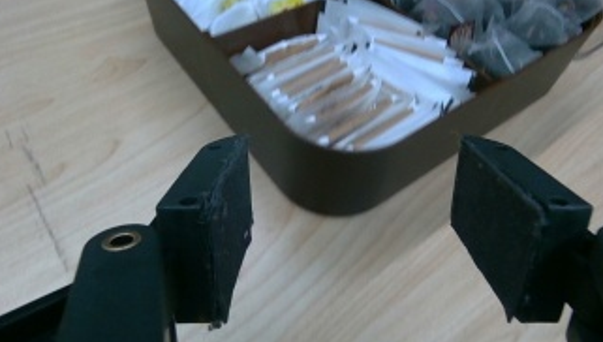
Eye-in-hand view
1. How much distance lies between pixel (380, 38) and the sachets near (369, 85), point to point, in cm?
4.2 centimetres
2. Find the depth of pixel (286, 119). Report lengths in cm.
21.0 centimetres
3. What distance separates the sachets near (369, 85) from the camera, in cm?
22.6 centimetres
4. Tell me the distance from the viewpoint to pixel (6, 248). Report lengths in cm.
22.1 centimetres
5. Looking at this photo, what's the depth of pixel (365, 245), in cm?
22.6 centimetres
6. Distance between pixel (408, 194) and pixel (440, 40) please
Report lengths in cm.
9.7 centimetres
